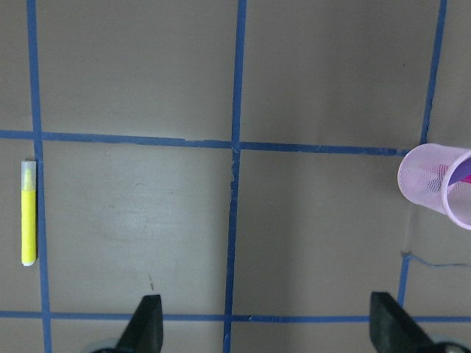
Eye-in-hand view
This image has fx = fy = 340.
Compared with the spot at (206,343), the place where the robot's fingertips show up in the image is higher.
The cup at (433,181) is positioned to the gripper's right.
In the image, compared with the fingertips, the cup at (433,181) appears higher.
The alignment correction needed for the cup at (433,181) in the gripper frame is 8.3in right and 1.2in up.
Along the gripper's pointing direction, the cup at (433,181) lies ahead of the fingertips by 9.0in.
